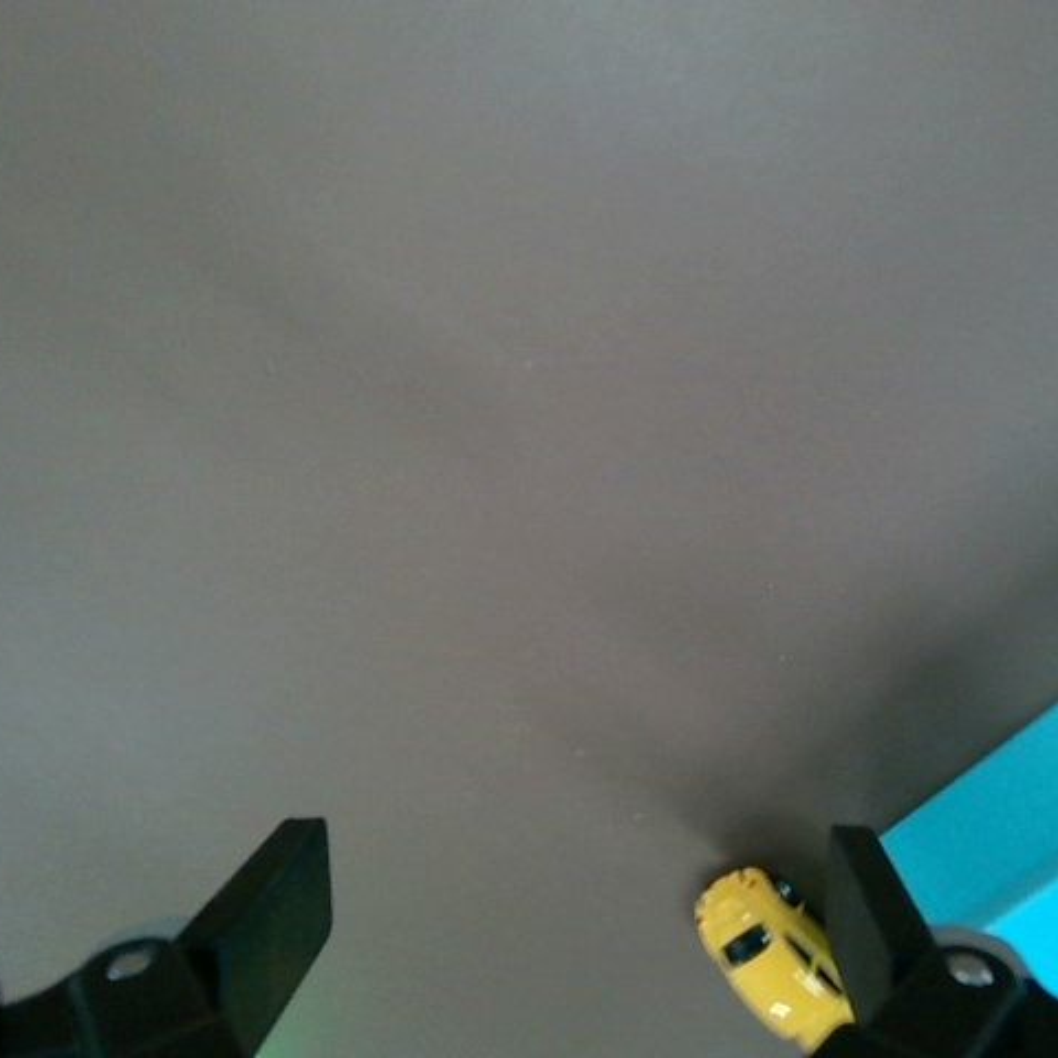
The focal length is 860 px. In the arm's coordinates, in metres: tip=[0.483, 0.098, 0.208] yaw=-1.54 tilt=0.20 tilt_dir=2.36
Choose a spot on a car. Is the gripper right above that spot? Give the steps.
Car: at (765, 942)
Spot straight below the gripper: (682, 547)
Gap right in the picture ≈ 0.041 m
Gap up in the picture ≈ -0.174 m
Picture right, in the arm's axes = (cos(yaw), sin(yaw)) = (cos(-1.54), sin(-1.54)) = (0.031, -1.000)
Picture up, in the arm's axes = (-sin(yaw), cos(yaw)) = (1.000, 0.031)
Move = gap right × picture right + gap up × picture up = 0.041 × (0.031, -1.000) + (-0.174) × (1.000, 0.031) = (-0.173, -0.046) m
Goal = tip + move = (0.483, 0.098) + (-0.173, -0.046) = (0.310, 0.052) m
Length of the move = √((-0.173)² + (-0.046)²) = 0.179 m
Lined up (within 0.02 m)? 0.179 ≥ 0.02, so no
